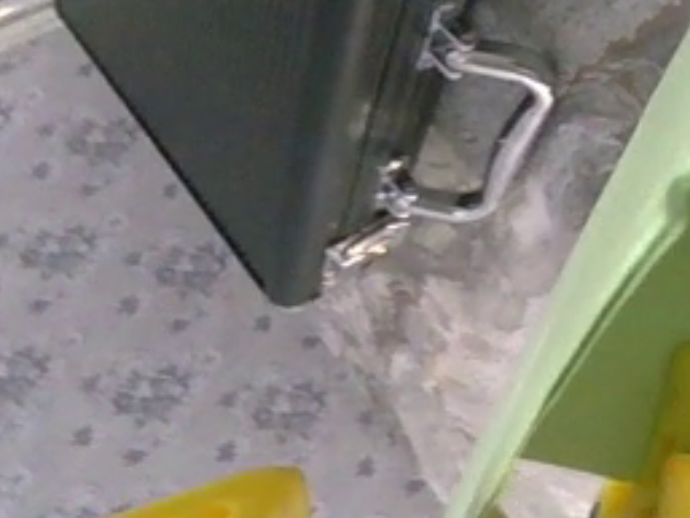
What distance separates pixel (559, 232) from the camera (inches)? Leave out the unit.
14.7
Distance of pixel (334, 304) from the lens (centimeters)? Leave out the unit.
61.8
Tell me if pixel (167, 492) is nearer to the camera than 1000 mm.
Yes.
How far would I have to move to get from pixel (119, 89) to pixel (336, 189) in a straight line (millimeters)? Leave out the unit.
170
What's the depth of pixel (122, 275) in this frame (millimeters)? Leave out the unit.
724
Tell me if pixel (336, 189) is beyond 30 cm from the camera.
Yes.
